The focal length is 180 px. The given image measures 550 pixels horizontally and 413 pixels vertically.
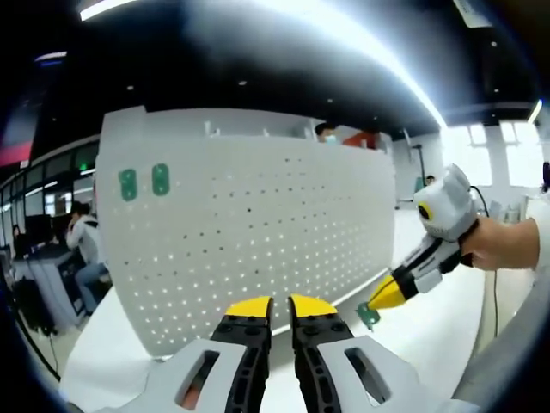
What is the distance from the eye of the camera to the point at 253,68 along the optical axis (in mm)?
1808

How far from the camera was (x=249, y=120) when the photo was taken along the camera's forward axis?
9.293ft

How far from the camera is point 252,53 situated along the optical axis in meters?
1.535

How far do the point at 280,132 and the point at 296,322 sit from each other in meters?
3.370

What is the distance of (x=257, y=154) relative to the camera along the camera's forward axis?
28.2cm

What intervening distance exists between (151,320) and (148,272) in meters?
0.089

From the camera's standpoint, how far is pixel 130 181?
19.1 cm

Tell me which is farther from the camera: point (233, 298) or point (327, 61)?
point (327, 61)

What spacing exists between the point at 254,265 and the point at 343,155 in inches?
11.50

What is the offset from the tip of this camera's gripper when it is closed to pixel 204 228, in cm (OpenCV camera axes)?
(-10.3, -2.4, 12.4)

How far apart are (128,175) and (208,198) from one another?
0.423 ft

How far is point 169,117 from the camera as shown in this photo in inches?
87.70

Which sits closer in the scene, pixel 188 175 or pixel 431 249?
pixel 431 249

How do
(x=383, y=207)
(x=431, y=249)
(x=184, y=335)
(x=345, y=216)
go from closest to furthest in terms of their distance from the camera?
(x=431, y=249), (x=184, y=335), (x=345, y=216), (x=383, y=207)

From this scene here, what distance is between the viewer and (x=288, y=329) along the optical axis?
0.321 m

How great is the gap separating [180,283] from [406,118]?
16.485 feet

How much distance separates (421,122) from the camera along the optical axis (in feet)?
10.905

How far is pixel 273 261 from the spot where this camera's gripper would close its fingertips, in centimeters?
18.2

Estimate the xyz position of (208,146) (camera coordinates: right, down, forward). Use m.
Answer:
(-0.102, -0.093, 0.244)

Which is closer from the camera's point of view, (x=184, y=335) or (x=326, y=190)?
(x=184, y=335)

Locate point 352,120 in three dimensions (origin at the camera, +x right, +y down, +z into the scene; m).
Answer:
(1.701, -2.048, 3.546)

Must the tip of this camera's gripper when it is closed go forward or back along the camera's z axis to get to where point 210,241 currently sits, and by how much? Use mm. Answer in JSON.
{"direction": "forward", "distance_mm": 128}

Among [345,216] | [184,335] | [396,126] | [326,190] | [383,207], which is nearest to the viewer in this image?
[184,335]

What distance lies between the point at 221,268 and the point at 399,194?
562.8 centimetres

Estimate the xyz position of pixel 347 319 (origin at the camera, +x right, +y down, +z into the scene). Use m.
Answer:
(0.149, 0.234, 0.321)

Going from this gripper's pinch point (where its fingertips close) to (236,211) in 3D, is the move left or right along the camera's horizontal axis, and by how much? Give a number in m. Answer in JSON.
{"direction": "left", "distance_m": 0.059}

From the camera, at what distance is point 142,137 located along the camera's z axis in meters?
2.011
